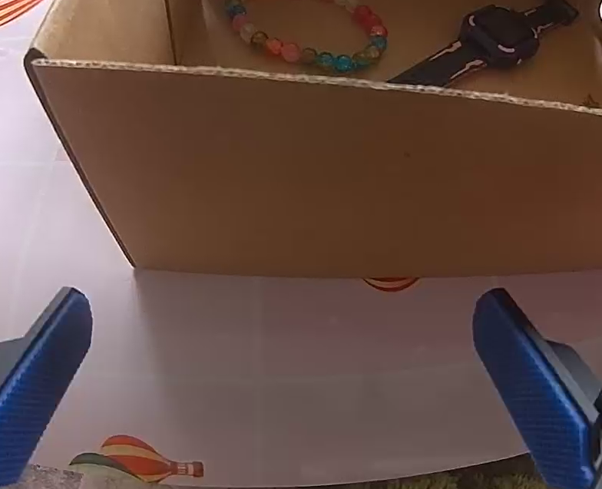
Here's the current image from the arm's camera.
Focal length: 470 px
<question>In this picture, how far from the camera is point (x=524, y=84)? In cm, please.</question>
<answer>About 24.5 centimeters</answer>
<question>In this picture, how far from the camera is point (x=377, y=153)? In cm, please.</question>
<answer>About 10.8 centimeters</answer>
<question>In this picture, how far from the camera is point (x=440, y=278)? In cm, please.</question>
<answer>About 19.6 centimeters</answer>
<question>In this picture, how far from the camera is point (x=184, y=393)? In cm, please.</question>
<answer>About 16.8 centimeters</answer>
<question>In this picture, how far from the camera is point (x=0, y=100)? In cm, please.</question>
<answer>About 21.6 centimeters</answer>
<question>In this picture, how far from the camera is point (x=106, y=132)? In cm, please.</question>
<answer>About 10.1 centimeters</answer>
